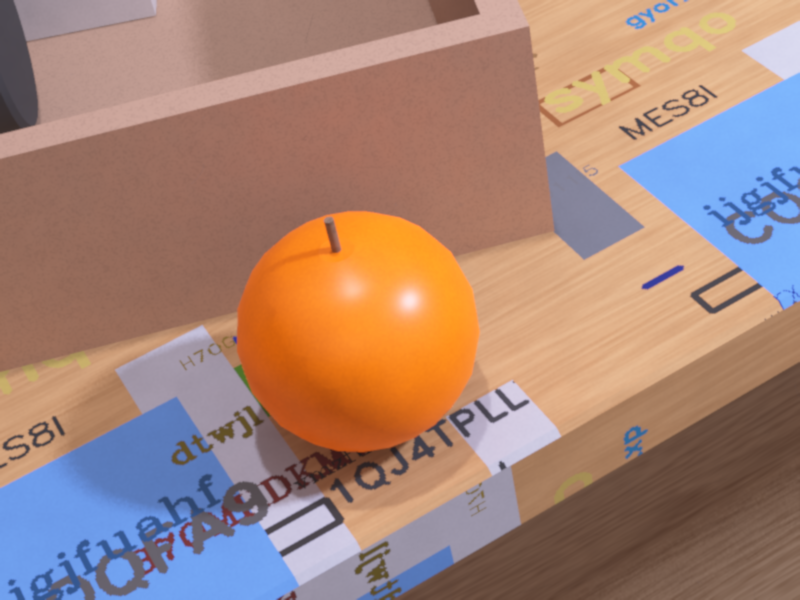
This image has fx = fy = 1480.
A string stretched from the spot at (175,558) to the spot at (69,328) would measure 3.5 inches.
The camera sees the spot at (175,558) at a depth of 15.2 inches.
Compared with the spot at (392,234), the spot at (69,328) is farther from the lens by 2.5 inches.
